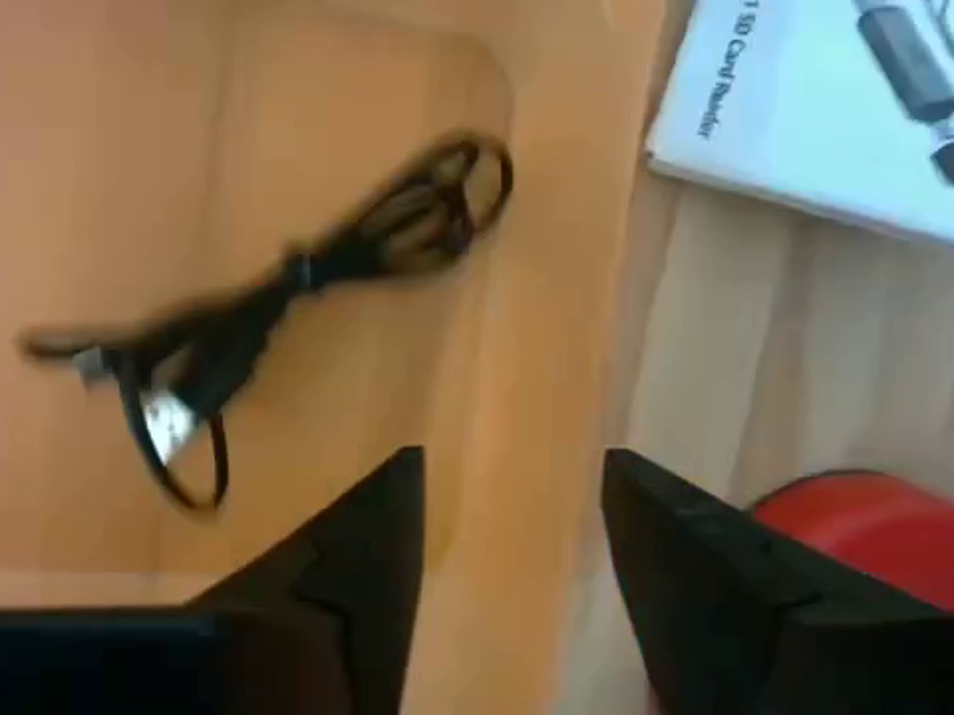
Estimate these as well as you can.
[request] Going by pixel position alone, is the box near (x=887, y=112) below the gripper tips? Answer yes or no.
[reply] No.
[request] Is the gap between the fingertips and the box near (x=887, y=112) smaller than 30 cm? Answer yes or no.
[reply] Yes.
